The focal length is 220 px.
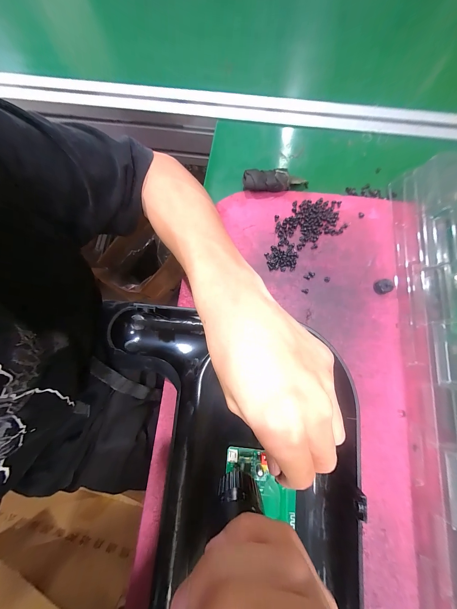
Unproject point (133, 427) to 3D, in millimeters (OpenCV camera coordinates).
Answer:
(-165, 215, 379)

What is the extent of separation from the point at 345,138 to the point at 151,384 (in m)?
0.476

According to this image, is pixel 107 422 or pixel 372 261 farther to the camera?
pixel 107 422

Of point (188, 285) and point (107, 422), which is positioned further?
point (107, 422)

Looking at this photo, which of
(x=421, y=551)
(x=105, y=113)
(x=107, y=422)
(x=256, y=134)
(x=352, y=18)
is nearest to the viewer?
(x=421, y=551)

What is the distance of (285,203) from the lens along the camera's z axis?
0.240 metres

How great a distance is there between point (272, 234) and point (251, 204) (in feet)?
0.144

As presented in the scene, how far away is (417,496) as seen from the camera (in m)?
0.187

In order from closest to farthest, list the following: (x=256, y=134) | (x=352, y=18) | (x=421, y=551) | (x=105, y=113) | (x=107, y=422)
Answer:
(x=421, y=551) < (x=256, y=134) < (x=105, y=113) < (x=107, y=422) < (x=352, y=18)

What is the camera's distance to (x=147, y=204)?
8.30 inches

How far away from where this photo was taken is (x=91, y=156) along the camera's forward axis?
8.02 inches

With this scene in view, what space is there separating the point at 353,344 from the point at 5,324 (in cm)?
32.9

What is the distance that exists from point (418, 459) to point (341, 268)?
0.608ft

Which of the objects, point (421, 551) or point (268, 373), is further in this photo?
point (421, 551)

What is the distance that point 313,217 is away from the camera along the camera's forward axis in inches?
9.21

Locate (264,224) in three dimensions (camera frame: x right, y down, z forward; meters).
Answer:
(0.039, -0.088, 0.237)

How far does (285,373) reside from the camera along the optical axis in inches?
4.72

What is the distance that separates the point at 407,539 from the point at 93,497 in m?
0.819

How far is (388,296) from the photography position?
0.221 metres

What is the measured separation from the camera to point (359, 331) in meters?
0.214

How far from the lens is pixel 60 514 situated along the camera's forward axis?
560mm

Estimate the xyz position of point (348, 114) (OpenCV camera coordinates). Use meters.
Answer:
(0.152, -0.241, 0.274)

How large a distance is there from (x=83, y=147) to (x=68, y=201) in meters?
0.051
